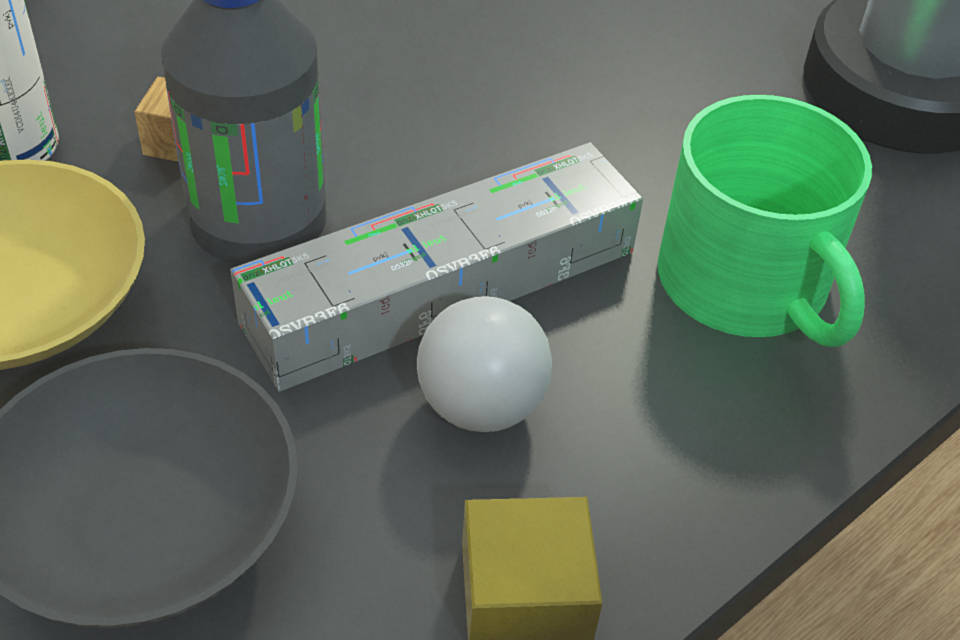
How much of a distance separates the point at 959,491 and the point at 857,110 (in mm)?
1046

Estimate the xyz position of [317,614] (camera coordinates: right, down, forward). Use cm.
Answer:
(-6.2, 11.2, 48.9)

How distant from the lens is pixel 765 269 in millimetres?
560

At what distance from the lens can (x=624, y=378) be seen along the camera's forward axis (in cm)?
57.3

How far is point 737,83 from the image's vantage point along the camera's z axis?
720 millimetres

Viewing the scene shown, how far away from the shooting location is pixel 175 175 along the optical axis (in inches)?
25.50

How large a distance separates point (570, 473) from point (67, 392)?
0.689 feet

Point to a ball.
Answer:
[484,364]

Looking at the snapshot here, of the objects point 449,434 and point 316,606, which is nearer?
point 316,606

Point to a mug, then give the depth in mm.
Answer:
(755, 249), 553 mm

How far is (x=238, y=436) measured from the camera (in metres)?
0.526

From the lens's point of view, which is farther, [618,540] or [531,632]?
[618,540]

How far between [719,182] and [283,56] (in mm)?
223

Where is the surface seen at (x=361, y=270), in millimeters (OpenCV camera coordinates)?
(-52, -22, 559)

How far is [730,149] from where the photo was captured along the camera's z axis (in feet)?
2.005

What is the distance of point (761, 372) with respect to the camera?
0.580 meters

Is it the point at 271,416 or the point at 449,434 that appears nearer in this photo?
the point at 271,416

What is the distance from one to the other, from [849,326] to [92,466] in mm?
320

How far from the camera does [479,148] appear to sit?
672mm
